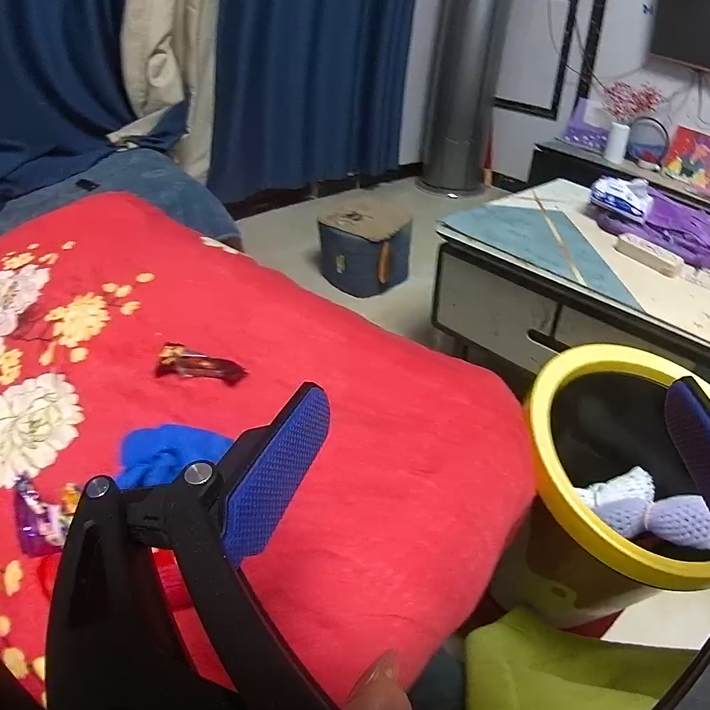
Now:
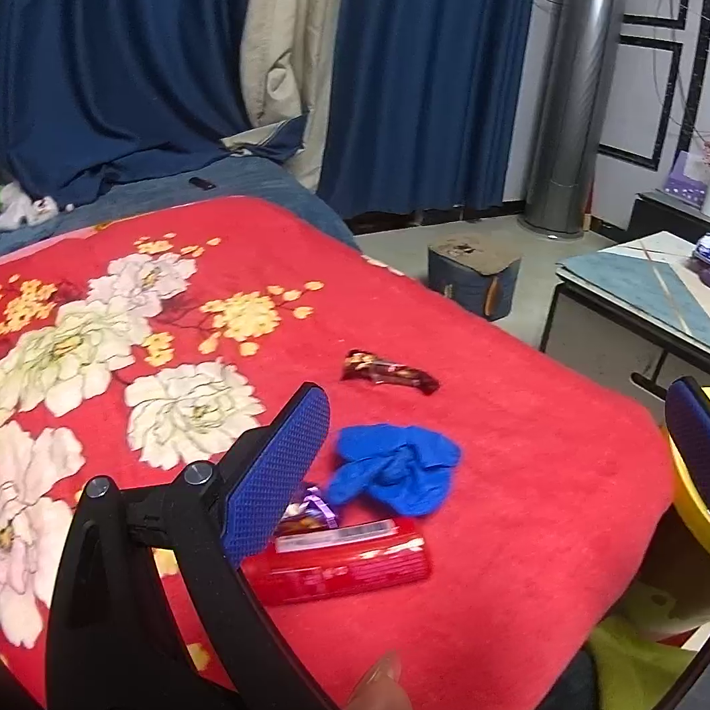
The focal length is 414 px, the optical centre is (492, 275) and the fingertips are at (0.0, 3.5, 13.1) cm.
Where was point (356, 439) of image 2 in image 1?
[131, 444]
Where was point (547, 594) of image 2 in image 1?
[345, 623]
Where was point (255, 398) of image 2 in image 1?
[78, 406]
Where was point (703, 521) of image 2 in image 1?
[572, 514]
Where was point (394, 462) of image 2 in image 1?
[153, 470]
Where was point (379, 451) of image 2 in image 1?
[143, 457]
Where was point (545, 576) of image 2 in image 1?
[340, 602]
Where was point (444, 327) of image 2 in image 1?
[262, 305]
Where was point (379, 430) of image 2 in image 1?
[151, 433]
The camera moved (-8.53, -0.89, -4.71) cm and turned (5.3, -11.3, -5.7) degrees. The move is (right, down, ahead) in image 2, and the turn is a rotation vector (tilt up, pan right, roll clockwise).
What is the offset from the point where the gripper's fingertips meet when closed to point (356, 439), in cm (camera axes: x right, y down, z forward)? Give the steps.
In image 1: (131, 444)
Lens distortion: too large to triangulate
Depth by eye ≈ 20.3 cm
Right of the camera ≈ -7.4 cm
Down from the camera ≈ 8.9 cm
Offset = (right, down, depth) - fingertips = (-7.4, 8.9, 20.3) - (0.0, 3.5, 13.1) = (-7.4, 5.4, 7.2) cm
If I closed now, would that point be between the fingertips? no
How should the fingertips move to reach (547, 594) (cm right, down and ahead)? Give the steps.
In image 1: (345, 623)
Lens distortion: too large to triangulate
Depth by eye ≈ 16.7 cm
Right of the camera ≈ 2.9 cm
Down from the camera ≈ 16.6 cm
Offset = (right, down, depth) - fingertips = (2.9, 16.6, 16.7) - (0.0, 3.5, 13.1) = (2.9, 13.1, 3.6) cm
If I closed now, would that point be between the fingertips? no
